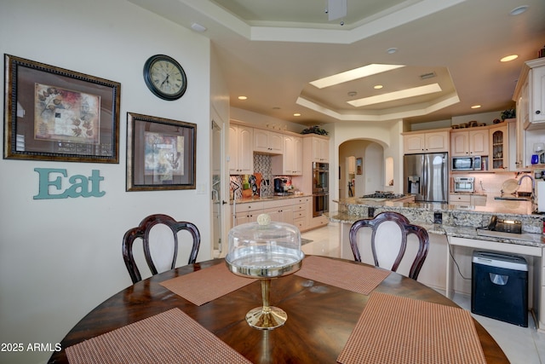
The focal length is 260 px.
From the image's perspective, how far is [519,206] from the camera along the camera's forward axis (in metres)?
2.91

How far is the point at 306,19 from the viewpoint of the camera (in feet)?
8.83

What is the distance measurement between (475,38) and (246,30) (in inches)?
93.6

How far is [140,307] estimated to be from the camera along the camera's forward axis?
1.05 m

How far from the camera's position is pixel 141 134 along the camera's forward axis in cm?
220

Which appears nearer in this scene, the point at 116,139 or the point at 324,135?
the point at 116,139

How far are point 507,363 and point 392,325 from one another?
30cm

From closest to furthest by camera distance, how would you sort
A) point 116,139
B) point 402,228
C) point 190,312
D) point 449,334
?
point 449,334
point 190,312
point 402,228
point 116,139

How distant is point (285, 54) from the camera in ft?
9.97

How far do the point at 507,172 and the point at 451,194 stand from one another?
1092 mm

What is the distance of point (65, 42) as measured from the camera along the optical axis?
1826mm

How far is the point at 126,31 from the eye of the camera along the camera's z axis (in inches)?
83.8

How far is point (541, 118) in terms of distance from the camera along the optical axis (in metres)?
2.48

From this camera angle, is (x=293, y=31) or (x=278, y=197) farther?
(x=278, y=197)

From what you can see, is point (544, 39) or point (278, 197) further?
point (278, 197)

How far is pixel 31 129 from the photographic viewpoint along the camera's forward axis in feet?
5.49

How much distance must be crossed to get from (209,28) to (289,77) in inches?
57.9

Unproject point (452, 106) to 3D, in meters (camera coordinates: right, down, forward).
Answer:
(3.59, -1.49, 5.12)

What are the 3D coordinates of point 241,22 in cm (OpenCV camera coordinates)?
(-32, -163, 262)

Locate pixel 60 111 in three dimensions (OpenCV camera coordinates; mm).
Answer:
(-1474, -492, 1791)

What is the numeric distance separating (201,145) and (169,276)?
1531 mm

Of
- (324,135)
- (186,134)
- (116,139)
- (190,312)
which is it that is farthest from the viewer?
(324,135)

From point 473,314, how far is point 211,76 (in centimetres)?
351
